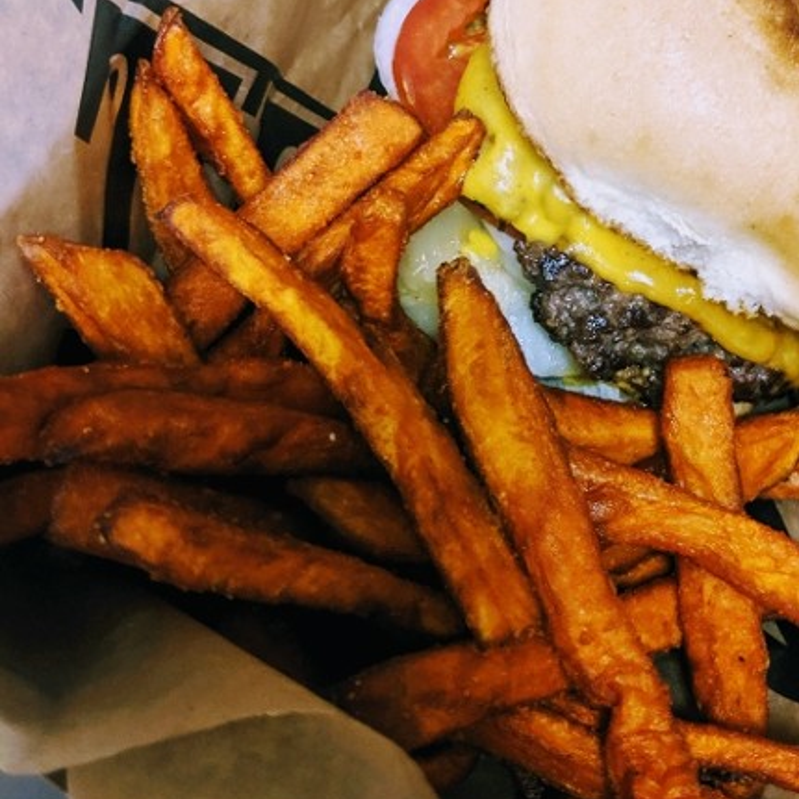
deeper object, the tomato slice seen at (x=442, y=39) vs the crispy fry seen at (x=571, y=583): The tomato slice
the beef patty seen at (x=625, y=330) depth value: 32.0cm
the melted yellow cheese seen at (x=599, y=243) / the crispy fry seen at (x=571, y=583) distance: 6.9cm
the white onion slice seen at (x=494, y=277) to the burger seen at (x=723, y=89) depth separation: 4.5cm
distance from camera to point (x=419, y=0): 34.1cm
